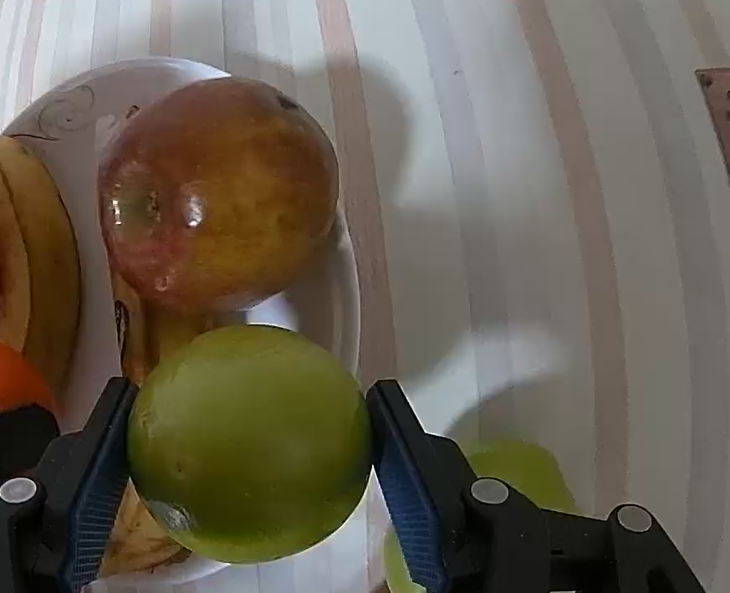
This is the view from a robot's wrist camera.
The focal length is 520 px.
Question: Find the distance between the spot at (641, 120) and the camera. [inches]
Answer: 6.7 in.

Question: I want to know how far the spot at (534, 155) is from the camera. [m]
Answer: 0.177 m.

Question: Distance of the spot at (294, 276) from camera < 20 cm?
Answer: Yes.

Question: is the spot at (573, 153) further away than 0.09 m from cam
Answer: Yes.

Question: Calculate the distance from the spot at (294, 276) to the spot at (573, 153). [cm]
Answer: 11.3 cm.

